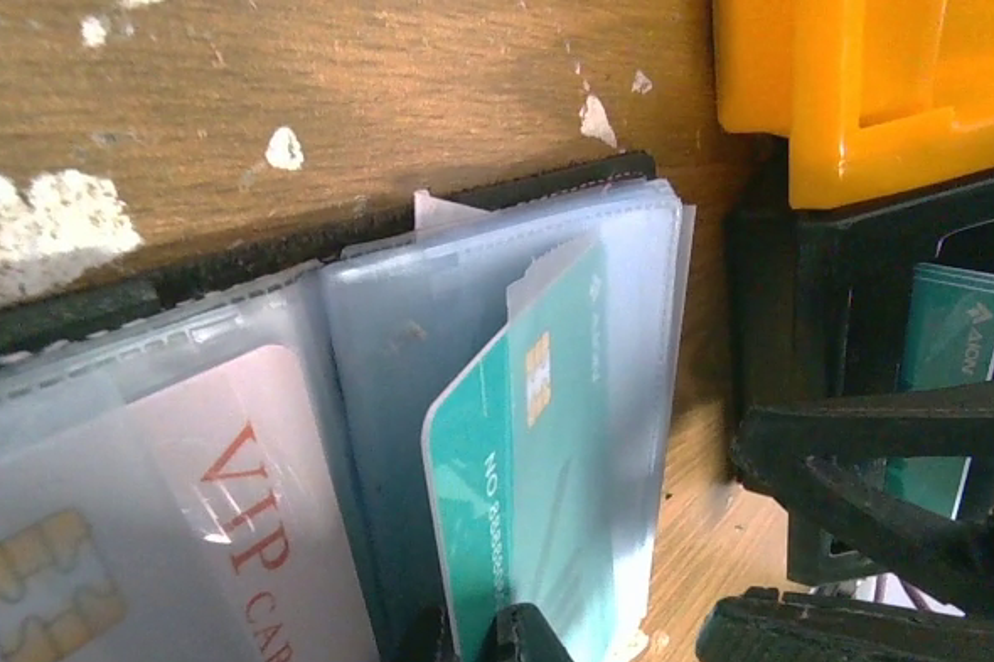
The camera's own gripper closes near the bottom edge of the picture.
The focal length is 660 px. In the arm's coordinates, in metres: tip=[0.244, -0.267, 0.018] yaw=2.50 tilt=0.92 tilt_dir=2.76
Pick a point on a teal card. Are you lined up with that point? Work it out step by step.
Teal card: pixel (957, 319)
Where the gripper would land, going straight down: (479, 648)
Gap right in the image ≈ 0.117 m
Gap up in the image ≈ 0.039 m
Image right, in the arm's axes = (cos(yaw), sin(yaw)) = (cos(2.50), sin(2.50)) = (-0.801, 0.598)
Image up, in the arm's axes = (-sin(yaw), cos(yaw)) = (-0.598, -0.801)
Move = gap right × image right + gap up × image up = 0.117 × (-0.801, 0.598) + 0.039 × (-0.598, -0.801) = (-0.117, 0.039) m
New position = tip + move = (0.244, -0.267) + (-0.117, 0.039) = (0.127, -0.228) m
Length of the move = √((-0.117)² + 0.039²) = 0.123 m
Lined up (within 0.02 m)? 0.123 ≥ 0.02, so no
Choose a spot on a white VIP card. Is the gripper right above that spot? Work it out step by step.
White VIP card: pixel (231, 433)
Where the gripper would land, going straight down: (479, 648)
Gap right in the image ≈ -0.034 m
Gap up in the image ≈ 0.039 m
Image right, in the arm's axes = (cos(yaw), sin(yaw)) = (cos(2.50), sin(2.50)) = (-0.801, 0.598)
Image up, in the arm's axes = (-sin(yaw), cos(yaw)) = (-0.598, -0.801)
Move = gap right × image right + gap up × image up = -0.034 × (-0.801, 0.598) + 0.039 × (-0.598, -0.801) = (0.004, -0.052) m
New position = tip + move = (0.244, -0.267) + (0.004, -0.052) = (0.248, -0.319) m
Length of the move = √(0.004² + (-0.052)²) = 0.052 m
Lined up (within 0.02 m)? 0.052 ≥ 0.02, so no
